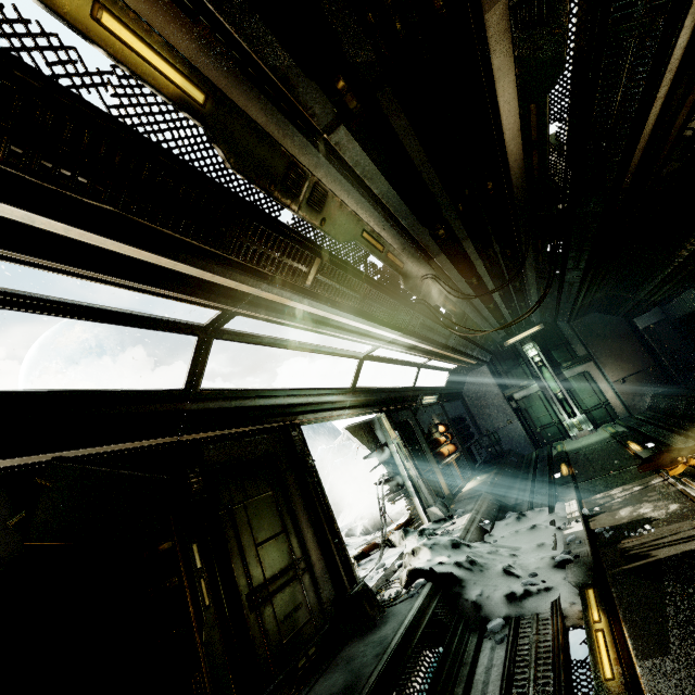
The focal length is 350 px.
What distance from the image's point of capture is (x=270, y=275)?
3.29m

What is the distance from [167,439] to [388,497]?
562 cm

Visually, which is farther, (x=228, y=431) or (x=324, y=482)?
(x=324, y=482)

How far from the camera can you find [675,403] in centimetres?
1026

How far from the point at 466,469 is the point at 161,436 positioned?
10911 millimetres

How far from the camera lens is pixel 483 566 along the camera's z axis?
489 cm

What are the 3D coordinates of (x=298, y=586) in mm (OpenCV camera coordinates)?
(-587, 2842, 4125)

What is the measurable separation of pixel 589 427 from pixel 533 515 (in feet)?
26.7

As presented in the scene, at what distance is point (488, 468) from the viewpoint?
12086mm

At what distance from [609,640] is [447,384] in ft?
34.3

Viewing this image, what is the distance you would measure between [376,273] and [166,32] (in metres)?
3.40

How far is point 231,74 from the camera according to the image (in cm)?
223

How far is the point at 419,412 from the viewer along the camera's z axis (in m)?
10.5

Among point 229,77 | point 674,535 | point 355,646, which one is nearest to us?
point 229,77

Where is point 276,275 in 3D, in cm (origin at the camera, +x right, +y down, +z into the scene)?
(-69, -70, 335)

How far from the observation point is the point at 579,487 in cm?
758

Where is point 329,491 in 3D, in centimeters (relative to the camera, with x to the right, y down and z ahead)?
(-109, 877, 2117)

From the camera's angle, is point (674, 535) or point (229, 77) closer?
point (229, 77)

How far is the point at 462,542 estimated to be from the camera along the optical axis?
556cm

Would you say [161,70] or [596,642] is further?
[596,642]

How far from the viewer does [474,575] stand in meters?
4.74

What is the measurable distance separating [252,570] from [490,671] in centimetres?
254

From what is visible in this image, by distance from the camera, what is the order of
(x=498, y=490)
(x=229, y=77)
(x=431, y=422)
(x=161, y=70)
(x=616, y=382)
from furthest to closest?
1. (x=616, y=382)
2. (x=431, y=422)
3. (x=498, y=490)
4. (x=229, y=77)
5. (x=161, y=70)
